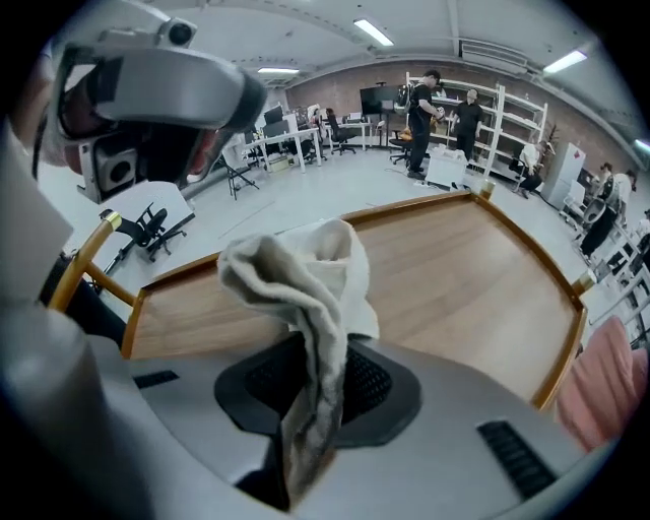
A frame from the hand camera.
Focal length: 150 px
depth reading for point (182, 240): 1.8 m
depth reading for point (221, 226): 1.8 m
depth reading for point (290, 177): 2.7 m
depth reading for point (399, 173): 2.2 m
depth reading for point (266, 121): 2.3 m
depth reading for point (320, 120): 2.8 m
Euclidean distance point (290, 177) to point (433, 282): 3.1 m
